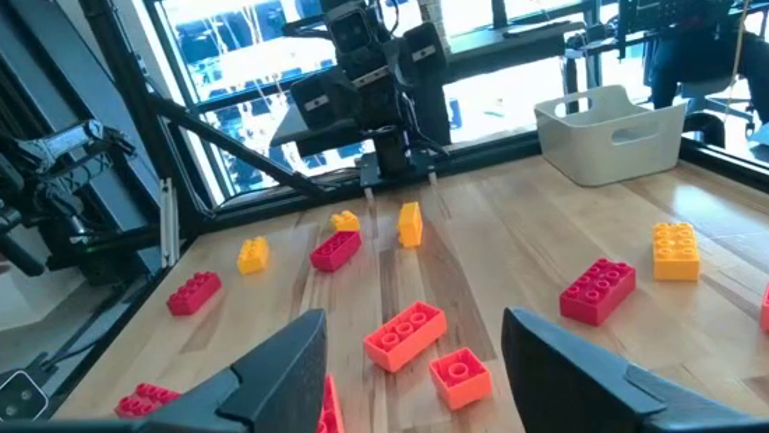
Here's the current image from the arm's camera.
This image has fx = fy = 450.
A gripper closing on the red block at pixel column 602, row 288 needs an opening of about 0.03 meters.
Along the camera's viewing axis, the red block at pixel column 602, row 288 is 0.35 meters out.
Along its longest axis, the orange block at pixel column 406, row 334 measures 0.07 meters.
